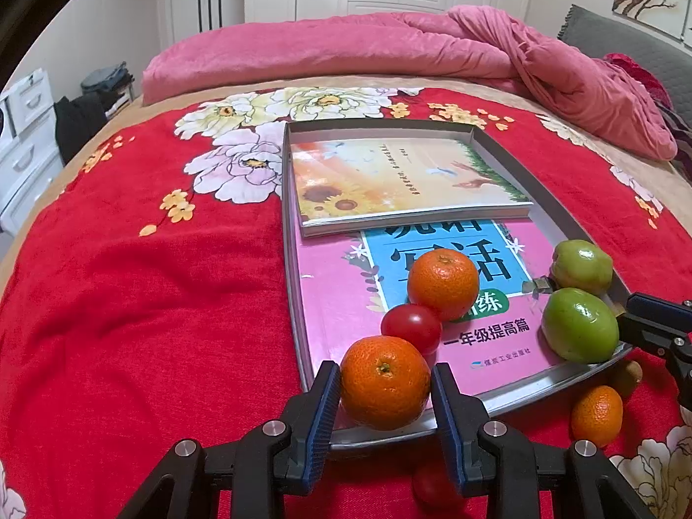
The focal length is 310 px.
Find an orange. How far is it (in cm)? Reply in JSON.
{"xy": [384, 389], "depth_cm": 10.5}
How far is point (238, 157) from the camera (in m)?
0.258
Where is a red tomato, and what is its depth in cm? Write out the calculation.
Position in the image: (412, 322)
Edges: (387, 312), (440, 339)
Apparent size = √((440 - 387)² + (339 - 312)²) = 59 px
Physical size ≈ 2.9 cm
Distance from the camera = focal length × physical size / apparent size = 310 × 2.9 / 59 = 15.2 cm
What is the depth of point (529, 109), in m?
0.525
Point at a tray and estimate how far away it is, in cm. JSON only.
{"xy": [549, 215], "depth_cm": 24.7}
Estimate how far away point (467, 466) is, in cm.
6.5
